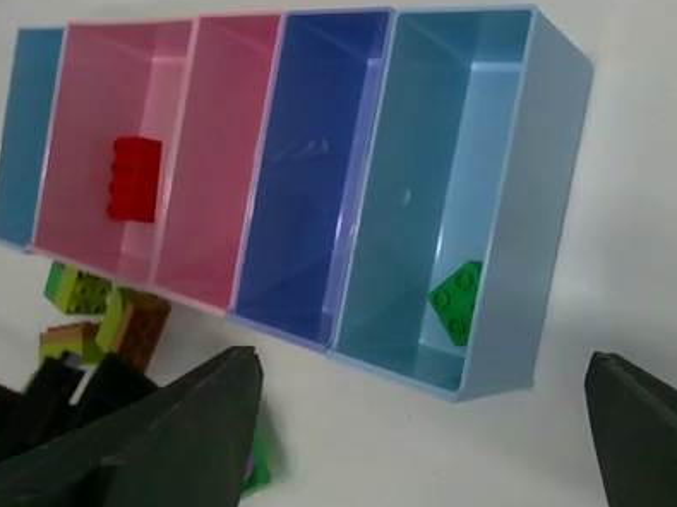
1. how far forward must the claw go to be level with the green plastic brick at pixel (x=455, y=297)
13.3 centimetres
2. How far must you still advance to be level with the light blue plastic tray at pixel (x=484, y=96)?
22.7 centimetres
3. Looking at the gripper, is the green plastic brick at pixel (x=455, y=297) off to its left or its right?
right
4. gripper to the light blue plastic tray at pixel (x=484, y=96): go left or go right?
right
